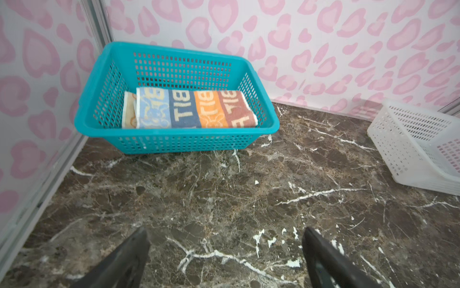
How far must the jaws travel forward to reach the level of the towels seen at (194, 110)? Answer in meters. 0.319 meters.
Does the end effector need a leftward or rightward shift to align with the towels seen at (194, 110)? Left.
